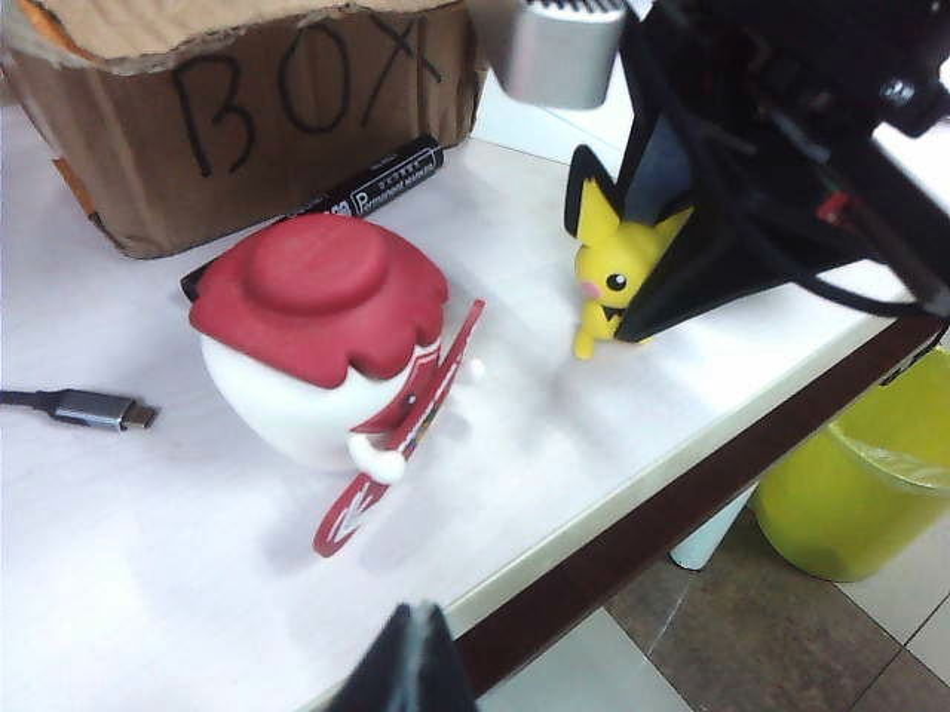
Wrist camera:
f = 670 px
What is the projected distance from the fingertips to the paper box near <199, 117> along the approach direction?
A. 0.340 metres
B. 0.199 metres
B. 0.199 metres
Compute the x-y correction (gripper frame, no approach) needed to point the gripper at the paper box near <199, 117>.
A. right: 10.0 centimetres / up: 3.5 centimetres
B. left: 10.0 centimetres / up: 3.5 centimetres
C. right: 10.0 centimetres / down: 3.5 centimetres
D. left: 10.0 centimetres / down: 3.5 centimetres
B. left: 10.0 centimetres / up: 3.5 centimetres
